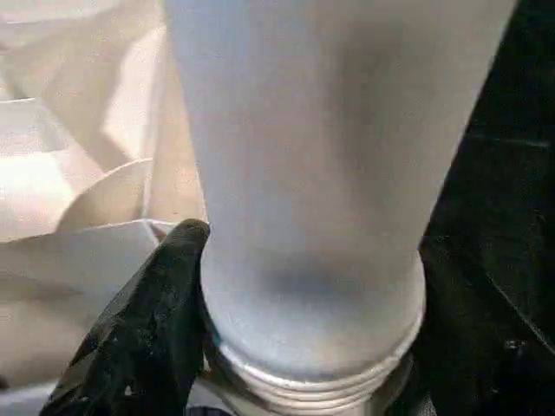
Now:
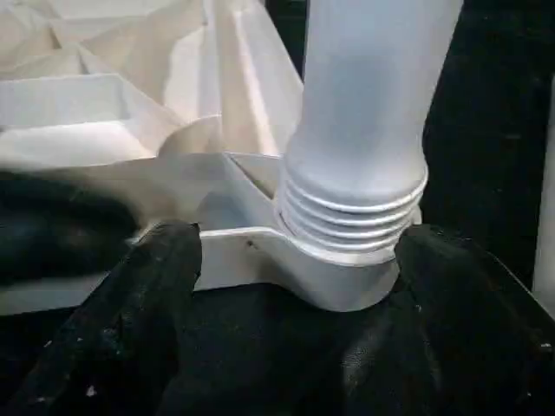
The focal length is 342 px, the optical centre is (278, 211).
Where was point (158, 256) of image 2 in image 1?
on the gripper
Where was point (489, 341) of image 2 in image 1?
on the gripper
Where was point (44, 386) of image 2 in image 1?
on the gripper
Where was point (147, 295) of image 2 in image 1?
on the gripper
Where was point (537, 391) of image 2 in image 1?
on the gripper
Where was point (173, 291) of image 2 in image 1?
on the gripper
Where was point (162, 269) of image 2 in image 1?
on the gripper
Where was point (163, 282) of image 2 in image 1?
on the gripper
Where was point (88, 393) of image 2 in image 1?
on the gripper
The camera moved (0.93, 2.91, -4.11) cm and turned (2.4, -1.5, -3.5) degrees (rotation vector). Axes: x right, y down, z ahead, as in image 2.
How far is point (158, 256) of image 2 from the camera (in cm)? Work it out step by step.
Match in image 1: it moves with the camera, so can't triangulate
Depth ≈ 7.4 cm
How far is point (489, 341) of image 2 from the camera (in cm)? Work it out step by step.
Match in image 1: it moves with the camera, so can't triangulate
Depth ≈ 6.2 cm
